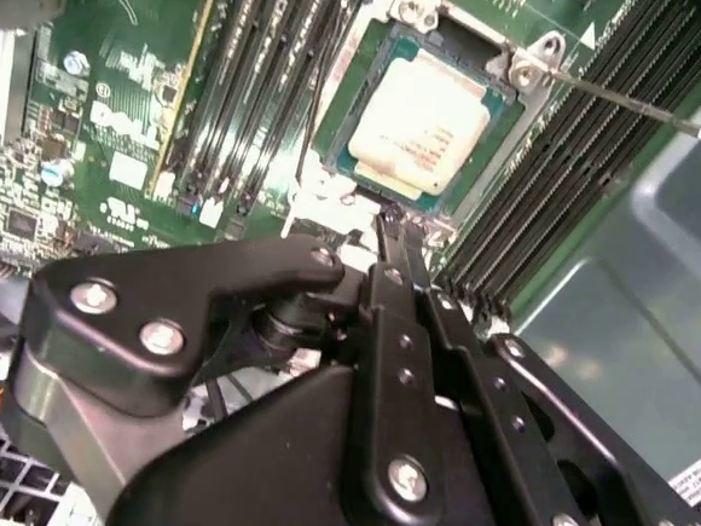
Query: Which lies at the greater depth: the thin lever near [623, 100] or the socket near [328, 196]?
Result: The socket.
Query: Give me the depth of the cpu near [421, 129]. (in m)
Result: 0.176m.
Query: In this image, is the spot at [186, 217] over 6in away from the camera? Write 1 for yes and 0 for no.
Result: 1
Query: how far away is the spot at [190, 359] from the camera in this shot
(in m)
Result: 0.071m.
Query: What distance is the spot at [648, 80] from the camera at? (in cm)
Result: 17.1cm.
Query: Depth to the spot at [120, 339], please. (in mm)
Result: 67mm.
